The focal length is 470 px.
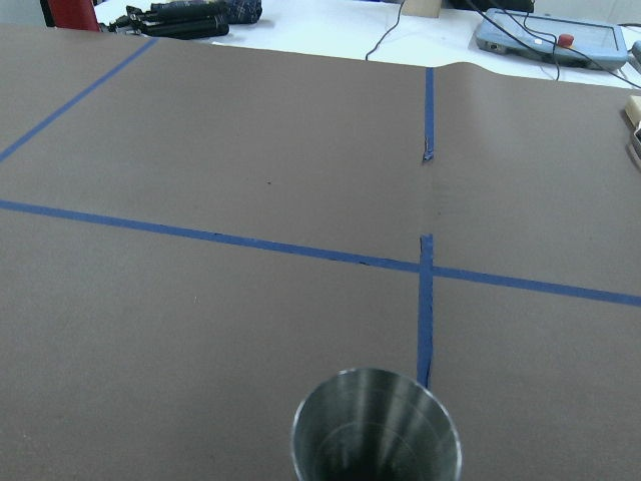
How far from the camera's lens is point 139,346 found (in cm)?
29.3

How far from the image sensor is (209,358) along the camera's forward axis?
0.945 feet

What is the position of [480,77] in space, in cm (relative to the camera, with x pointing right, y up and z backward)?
(21.4, 22.3, -62.7)

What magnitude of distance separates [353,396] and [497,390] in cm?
16.1

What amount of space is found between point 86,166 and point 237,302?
0.23 m

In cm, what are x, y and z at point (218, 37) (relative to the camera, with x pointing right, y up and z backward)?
(-21.6, 43.4, -98.4)

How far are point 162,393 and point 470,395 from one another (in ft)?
0.59

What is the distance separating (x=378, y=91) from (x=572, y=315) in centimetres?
36.9

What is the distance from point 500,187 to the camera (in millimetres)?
438

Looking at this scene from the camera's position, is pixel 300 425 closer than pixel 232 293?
Yes

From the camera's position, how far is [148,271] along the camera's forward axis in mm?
342

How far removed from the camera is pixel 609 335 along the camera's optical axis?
1.023ft

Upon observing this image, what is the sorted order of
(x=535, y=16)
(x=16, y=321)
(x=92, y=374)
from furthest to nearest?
(x=535, y=16) > (x=16, y=321) > (x=92, y=374)

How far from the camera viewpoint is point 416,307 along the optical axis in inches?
12.80

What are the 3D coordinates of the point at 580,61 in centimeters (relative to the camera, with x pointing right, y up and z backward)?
(51.9, 36.3, -92.8)

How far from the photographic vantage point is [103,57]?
2.089ft

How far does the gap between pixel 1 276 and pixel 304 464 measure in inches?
11.87

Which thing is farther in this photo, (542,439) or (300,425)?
(542,439)

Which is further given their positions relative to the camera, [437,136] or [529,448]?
[437,136]

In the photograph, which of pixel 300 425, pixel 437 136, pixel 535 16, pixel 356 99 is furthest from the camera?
pixel 535 16

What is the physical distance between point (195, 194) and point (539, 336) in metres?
0.29

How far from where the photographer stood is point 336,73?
2.043 feet

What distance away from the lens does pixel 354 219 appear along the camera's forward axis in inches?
15.54
